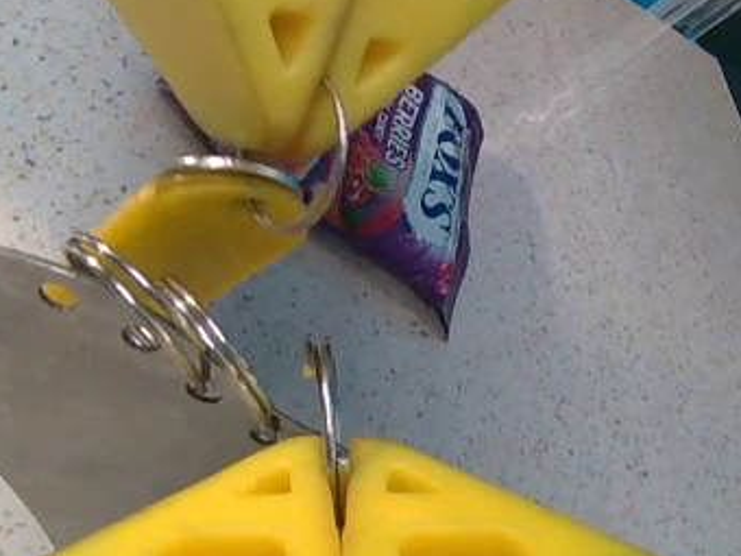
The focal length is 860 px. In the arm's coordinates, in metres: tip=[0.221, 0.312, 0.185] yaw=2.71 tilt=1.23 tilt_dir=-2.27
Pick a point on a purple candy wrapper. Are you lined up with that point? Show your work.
Purple candy wrapper: pixel (397, 212)
Spot straight below the gripper: below the picture
Error right in the picture ≈ 0.138 m
Error up in the picture ≈ 0.180 m
Picture right, in the arm's axes = (cos(yaw), sin(yaw)) = (cos(2.71), sin(2.71)) = (-0.908, 0.418)
Picture up, in the arm's axes = (-sin(yaw), cos(yaw)) = (-0.418, -0.908)
Move = error right · picture right + error up · picture up = 0.138 · (-0.908, 0.418) + 0.180 · (-0.418, -0.908) = (-0.201, -0.106) m
Goal = tip + move = (0.221, 0.312) + (-0.201, -0.106) = (0.020, 0.206) m
Distance to move = √((-0.201)² + (-0.106)²) = 0.227 m
Lined up (within 0.02 m)? 0.227 ≥ 0.02, so no
